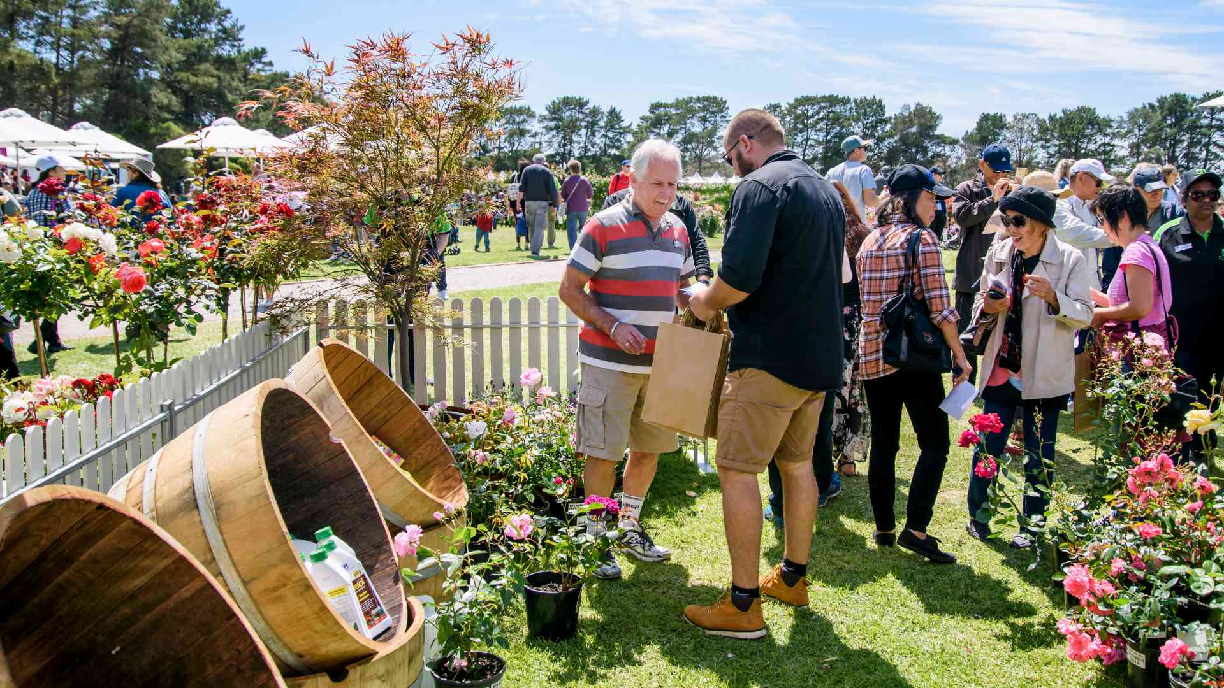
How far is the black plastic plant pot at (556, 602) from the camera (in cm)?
339.6
